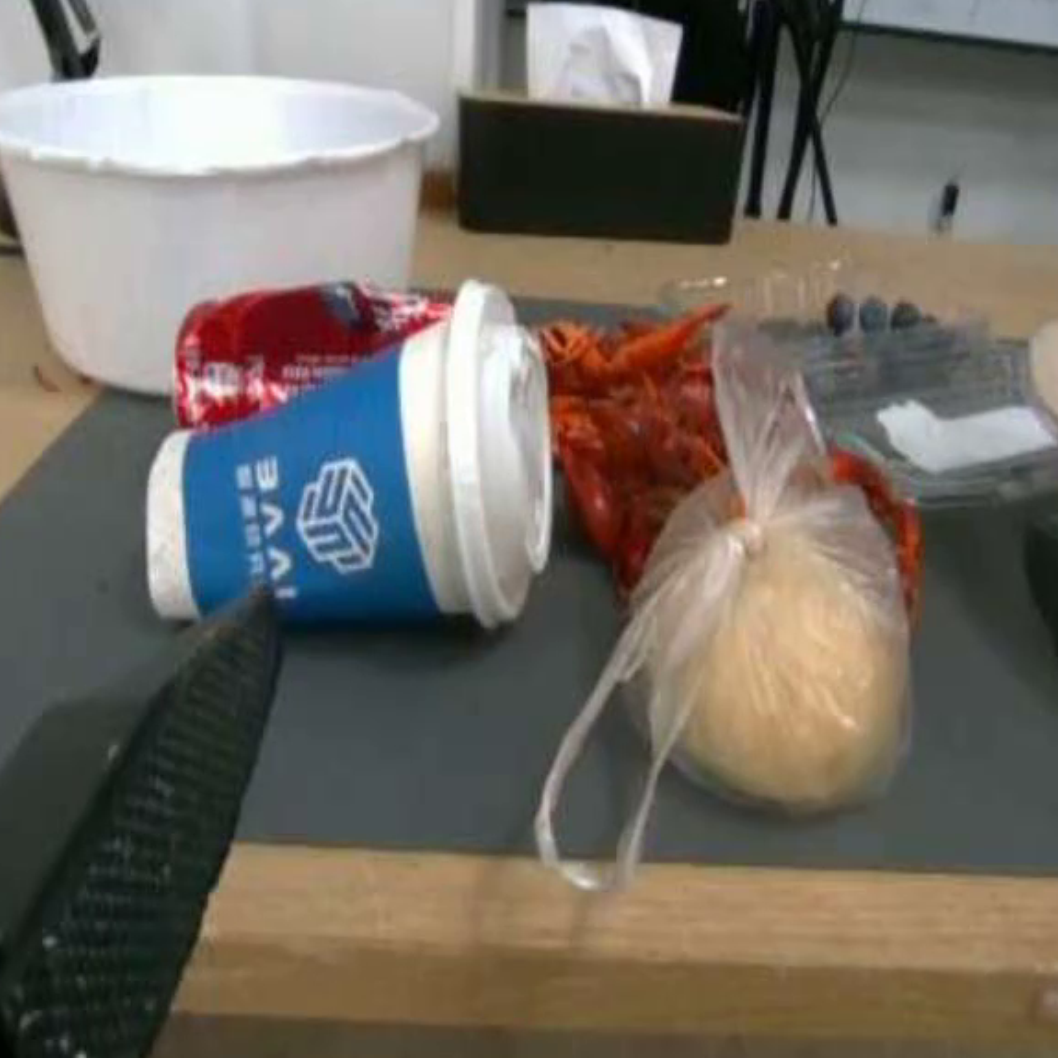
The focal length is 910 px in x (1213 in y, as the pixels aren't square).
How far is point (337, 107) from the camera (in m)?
0.560
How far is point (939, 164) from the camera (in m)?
2.779
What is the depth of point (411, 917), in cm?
22.8
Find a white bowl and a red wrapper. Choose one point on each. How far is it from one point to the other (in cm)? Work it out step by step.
White bowl: at (170, 194), depth ≈ 38.2 cm
Red wrapper: at (256, 350), depth ≈ 36.0 cm
Gap across the image ≈ 6.9 cm
Depth gap = 38.2 - 36.0 = 2.2 cm
Distance = sqrt(gap across the image^2 + depth gap^2) = sqrt(6.9^2 + 2.2^2) = 7.2 cm
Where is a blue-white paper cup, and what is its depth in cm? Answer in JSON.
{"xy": [385, 501], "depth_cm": 27.8}
